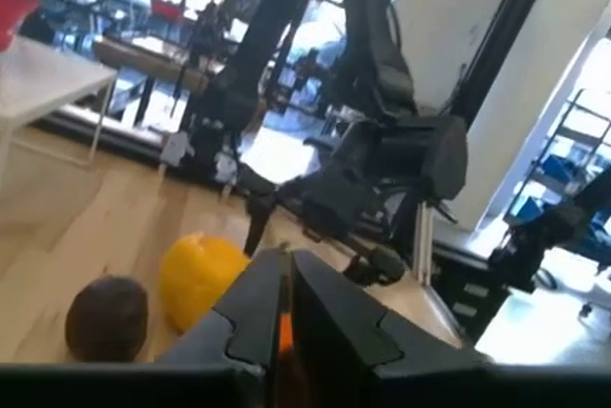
the dark purple fruit seen at (107, 313) forward distance from tips along the gripper's axis:
0.16 m
the dark purple fruit seen at (107, 313) L/R of the gripper:
left
